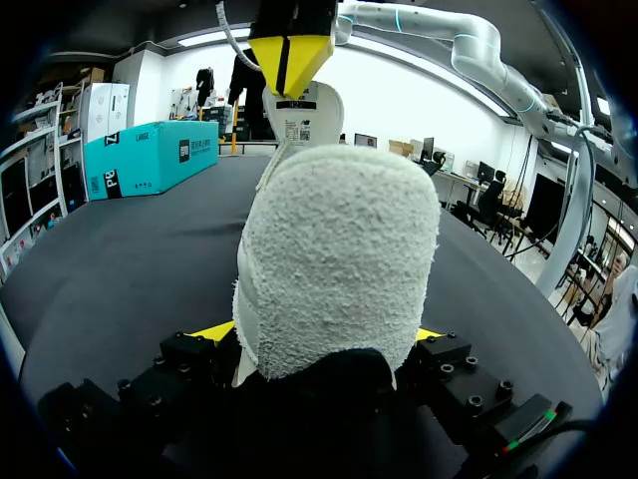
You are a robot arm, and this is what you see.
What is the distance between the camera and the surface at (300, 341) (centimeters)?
About 5.6 centimeters from the camera.

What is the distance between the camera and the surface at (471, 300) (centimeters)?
About 17.6 centimeters from the camera.

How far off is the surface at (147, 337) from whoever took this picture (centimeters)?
That's 10.0 centimeters.

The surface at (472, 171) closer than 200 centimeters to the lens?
No

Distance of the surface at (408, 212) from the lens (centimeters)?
Approximately 4.7 centimeters.

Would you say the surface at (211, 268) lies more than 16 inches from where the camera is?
No

